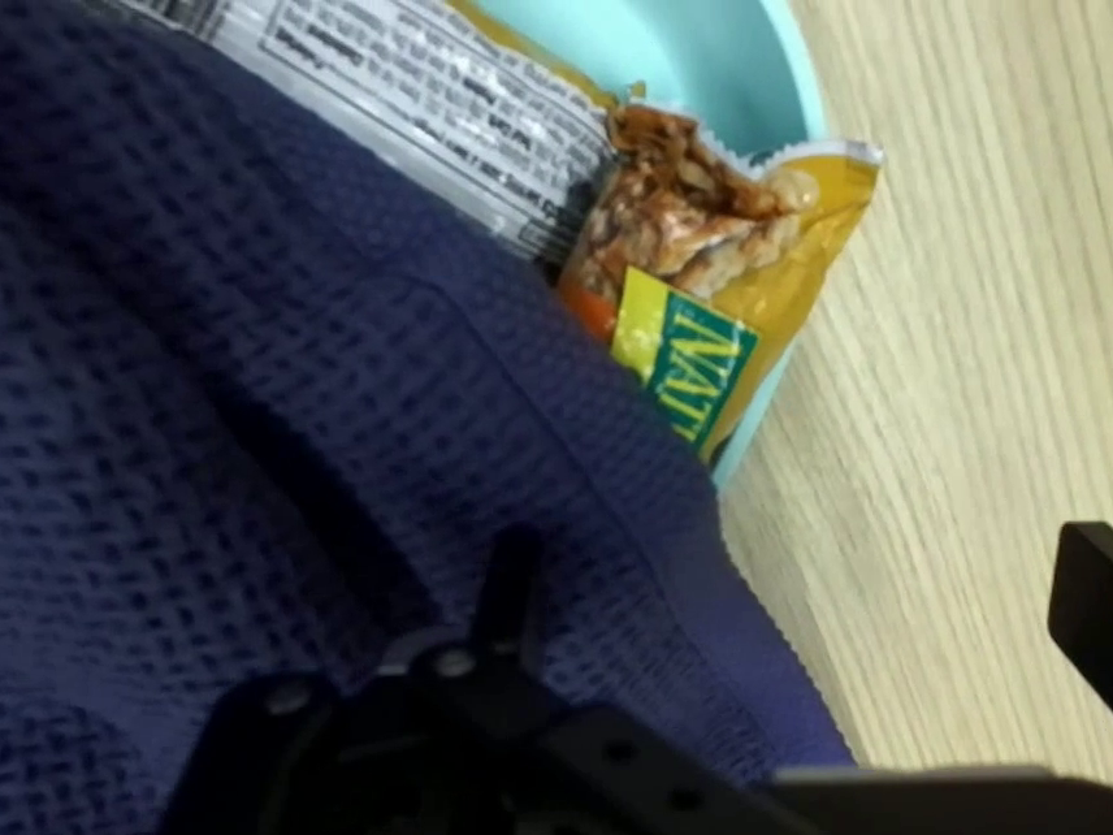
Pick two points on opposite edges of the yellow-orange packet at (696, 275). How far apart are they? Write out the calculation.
Actual size: about 4.1 cm
Edge pixels: (578, 240), (810, 309)
Size in pixels = sqrt((810 - 578)^2 + (309 - 240)^2) = 242 px
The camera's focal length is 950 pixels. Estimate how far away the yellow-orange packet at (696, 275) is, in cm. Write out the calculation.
Depth = focal length * actual size / size in pixels = 950 * 4.1 / 242 = 16.1 cm
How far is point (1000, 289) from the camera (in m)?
0.21
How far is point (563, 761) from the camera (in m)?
0.09
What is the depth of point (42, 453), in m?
0.12
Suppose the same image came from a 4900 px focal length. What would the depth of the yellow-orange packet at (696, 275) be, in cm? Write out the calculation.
Depth = focal length * actual size / size in pixels = 4900 * 4.1 / 242 = 83.0 cm
